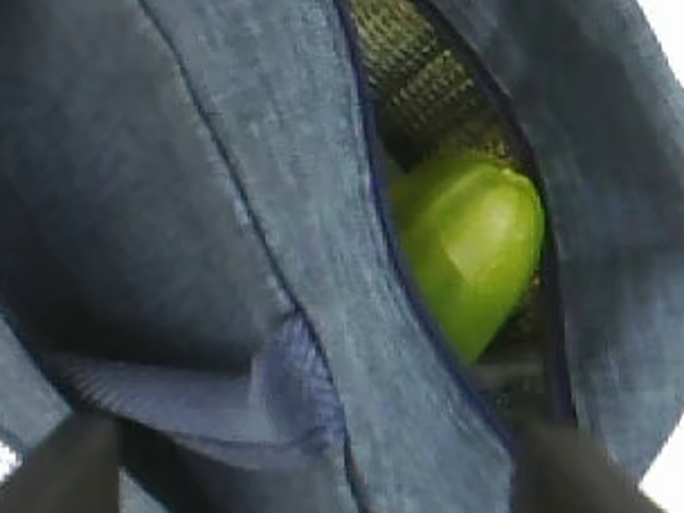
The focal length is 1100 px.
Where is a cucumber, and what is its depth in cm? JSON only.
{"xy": [475, 248], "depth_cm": 21.5}
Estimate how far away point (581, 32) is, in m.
0.211
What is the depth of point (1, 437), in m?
0.221
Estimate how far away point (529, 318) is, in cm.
22.2
